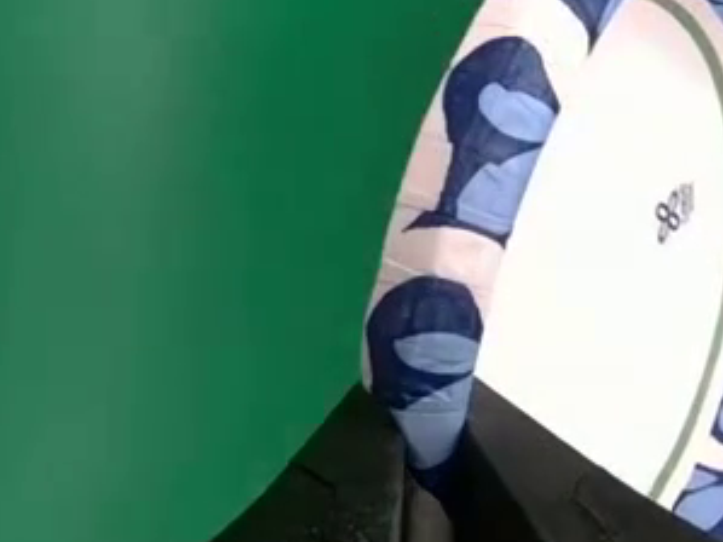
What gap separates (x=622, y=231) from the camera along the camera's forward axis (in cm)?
16.9

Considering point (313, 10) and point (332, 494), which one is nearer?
point (332, 494)

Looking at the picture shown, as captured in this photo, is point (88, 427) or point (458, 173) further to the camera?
point (88, 427)

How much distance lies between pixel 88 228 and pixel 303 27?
162 mm

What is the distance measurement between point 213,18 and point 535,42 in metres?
0.362

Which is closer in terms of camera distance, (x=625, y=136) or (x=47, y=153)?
(x=625, y=136)

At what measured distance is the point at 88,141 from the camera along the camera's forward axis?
14.94 inches

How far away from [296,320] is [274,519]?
0.310m

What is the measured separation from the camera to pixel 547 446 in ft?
0.266

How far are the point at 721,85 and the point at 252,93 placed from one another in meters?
0.272

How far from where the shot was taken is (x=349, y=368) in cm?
37.2

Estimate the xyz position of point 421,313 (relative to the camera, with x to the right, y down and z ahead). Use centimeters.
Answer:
(0.6, 0.5, 8.4)

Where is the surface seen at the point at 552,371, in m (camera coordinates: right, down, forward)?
(0.039, 0.020, 0.159)

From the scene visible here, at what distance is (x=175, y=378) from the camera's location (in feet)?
1.153

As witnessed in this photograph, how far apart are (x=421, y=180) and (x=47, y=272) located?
0.305m

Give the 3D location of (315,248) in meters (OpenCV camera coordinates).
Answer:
(-0.023, -0.011, 0.389)

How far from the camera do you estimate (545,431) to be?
0.085 meters

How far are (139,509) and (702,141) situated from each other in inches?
10.25

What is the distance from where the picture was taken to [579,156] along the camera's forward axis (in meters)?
0.156

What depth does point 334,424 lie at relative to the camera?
0.283 ft

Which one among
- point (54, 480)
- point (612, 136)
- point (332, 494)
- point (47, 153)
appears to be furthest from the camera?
point (47, 153)

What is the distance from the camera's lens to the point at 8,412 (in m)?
0.330

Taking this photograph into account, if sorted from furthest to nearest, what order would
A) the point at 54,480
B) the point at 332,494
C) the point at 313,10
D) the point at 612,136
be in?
the point at 313,10, the point at 54,480, the point at 612,136, the point at 332,494
